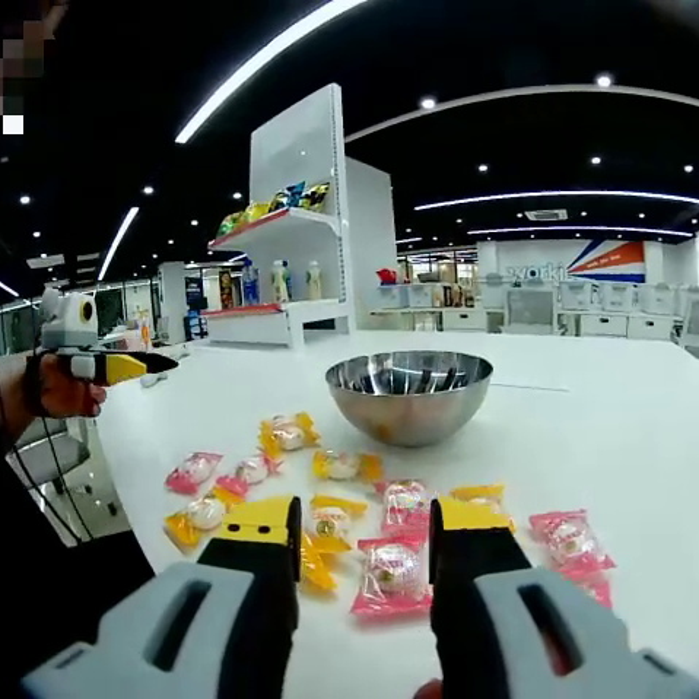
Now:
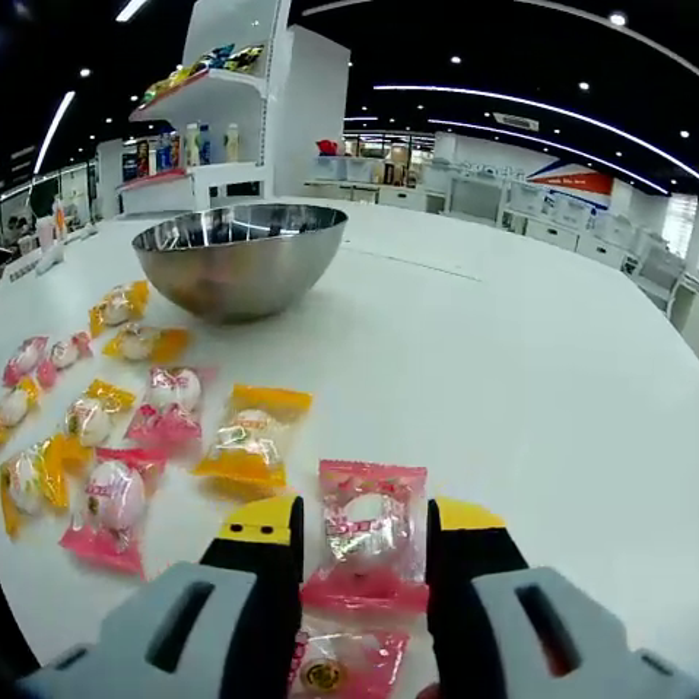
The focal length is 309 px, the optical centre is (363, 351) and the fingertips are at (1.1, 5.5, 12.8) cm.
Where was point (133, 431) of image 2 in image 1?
[387, 525]
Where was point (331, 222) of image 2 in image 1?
[477, 368]
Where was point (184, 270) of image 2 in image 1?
[384, 411]
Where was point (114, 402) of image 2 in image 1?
[345, 509]
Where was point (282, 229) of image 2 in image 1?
[432, 373]
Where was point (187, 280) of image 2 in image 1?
[388, 419]
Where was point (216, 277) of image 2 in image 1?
[412, 418]
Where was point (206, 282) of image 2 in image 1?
[404, 420]
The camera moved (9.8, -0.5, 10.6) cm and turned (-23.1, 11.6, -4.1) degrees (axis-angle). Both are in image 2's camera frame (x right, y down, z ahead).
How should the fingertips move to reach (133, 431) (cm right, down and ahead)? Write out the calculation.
Same point in image 1: (387, 525)
Lens distortion: too large to triangulate
Depth ≈ 13.7 cm
Right of the camera ≈ -13.3 cm
Down from the camera ≈ 4.6 cm
Offset = (right, down, depth) - fingertips = (-13.3, 4.6, 13.7) - (1.1, 5.5, 12.8) = (-14.4, -0.9, 0.9) cm
Between the fingers? no
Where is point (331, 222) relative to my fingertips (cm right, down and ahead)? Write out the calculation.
Same point in image 1: (477, 368)
Lens distortion: too large to triangulate
Depth ≈ 27.1 cm
Right of the camera ≈ -3.0 cm
Down from the camera ≈ -12.2 cm
Offset = (right, down, depth) - fingertips = (-3.0, -12.2, 27.1) - (1.1, 5.5, 12.8) = (-4.1, -17.7, 14.3) cm
Between the fingers? no
